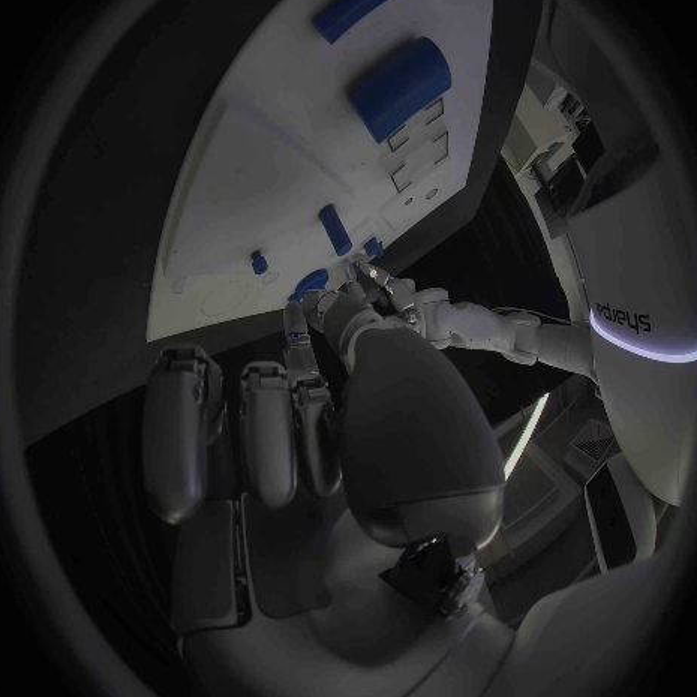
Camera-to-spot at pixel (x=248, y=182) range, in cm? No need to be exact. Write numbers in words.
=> Ten centimetres.
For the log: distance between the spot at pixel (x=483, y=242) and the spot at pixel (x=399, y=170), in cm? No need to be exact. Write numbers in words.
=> One hundred thirty centimetres.
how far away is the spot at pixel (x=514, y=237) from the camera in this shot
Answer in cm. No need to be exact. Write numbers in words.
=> Ninety-seven centimetres.
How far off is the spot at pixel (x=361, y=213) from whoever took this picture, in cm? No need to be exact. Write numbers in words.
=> Twenty-three centimetres.
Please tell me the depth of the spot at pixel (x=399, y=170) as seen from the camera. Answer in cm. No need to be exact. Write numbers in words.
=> Sixteen centimetres.
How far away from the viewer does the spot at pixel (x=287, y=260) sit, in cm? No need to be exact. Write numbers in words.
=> Twenty-one centimetres.
